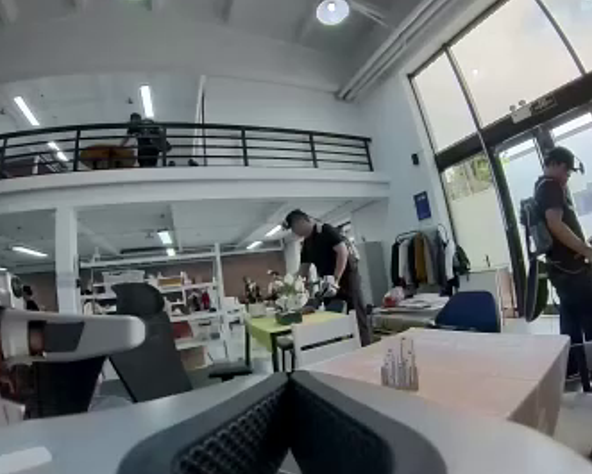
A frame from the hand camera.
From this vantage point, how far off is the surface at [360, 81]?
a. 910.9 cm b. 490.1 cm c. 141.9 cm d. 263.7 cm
b

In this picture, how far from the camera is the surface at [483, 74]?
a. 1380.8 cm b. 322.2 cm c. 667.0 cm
b

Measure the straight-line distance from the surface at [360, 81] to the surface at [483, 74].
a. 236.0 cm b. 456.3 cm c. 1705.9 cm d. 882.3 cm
a

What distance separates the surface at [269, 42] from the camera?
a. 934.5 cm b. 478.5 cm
b

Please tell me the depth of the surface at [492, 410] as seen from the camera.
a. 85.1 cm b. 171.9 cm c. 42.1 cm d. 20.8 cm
c

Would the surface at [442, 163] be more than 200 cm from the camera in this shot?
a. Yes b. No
a

